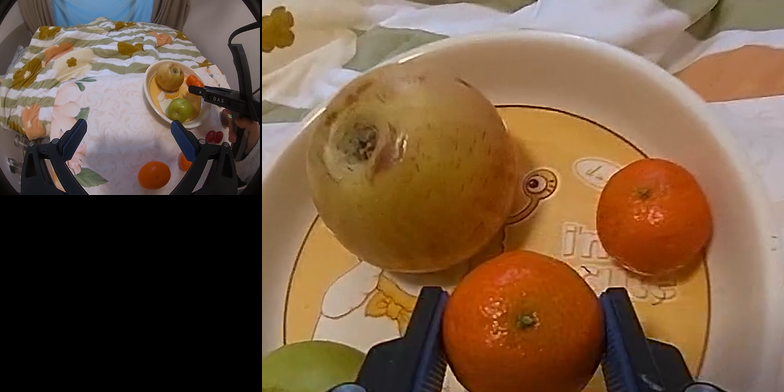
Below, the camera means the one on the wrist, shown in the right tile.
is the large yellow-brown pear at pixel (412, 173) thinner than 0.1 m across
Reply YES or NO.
YES
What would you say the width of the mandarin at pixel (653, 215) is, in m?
Probably around 0.038 m.
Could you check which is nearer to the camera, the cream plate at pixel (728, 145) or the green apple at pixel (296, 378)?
That would be the green apple.
